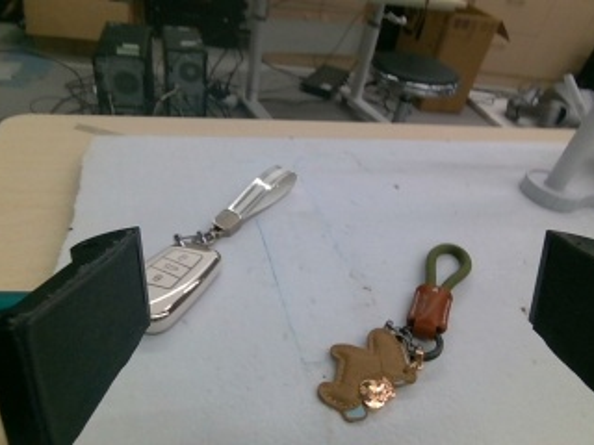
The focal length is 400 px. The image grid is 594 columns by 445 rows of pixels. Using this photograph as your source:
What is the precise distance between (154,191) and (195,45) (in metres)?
1.445

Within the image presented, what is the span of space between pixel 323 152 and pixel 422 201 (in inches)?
4.37

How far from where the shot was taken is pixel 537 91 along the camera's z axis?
2459 mm

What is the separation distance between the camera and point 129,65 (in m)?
1.357

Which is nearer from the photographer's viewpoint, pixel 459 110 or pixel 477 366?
pixel 477 366

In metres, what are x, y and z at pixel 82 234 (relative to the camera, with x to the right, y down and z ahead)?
(-0.146, 0.008, 0.274)

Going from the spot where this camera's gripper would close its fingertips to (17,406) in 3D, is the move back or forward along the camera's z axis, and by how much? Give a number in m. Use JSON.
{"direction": "back", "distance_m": 0.059}

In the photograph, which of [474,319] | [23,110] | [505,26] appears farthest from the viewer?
[505,26]

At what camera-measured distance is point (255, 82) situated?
72.66 inches

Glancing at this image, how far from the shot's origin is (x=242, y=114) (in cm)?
189.5

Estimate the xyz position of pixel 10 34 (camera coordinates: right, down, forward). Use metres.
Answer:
(-1.617, -1.063, 2.261)

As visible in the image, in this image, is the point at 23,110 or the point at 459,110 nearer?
the point at 23,110

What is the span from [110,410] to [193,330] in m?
0.057

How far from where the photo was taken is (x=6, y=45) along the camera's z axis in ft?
7.017

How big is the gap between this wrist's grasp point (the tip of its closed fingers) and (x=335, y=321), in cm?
14.8

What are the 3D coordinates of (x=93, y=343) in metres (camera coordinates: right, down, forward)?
(-0.034, 0.021, 0.068)

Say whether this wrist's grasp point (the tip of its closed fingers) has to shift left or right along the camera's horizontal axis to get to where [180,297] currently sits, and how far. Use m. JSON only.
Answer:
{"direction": "left", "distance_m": 0.077}

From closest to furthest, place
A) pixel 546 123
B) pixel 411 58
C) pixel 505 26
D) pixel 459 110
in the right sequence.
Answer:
pixel 411 58, pixel 546 123, pixel 459 110, pixel 505 26

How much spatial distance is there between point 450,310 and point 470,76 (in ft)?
7.668

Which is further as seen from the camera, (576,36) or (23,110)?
(576,36)

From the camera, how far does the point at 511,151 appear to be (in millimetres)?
497

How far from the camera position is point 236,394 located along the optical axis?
205mm

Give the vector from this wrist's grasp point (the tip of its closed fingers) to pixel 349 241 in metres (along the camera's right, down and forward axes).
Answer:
(0.031, 0.008, 0.199)

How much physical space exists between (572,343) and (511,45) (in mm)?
3263

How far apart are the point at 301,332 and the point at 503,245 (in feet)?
0.675

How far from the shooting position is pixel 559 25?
2.713 m

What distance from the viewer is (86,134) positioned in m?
0.409
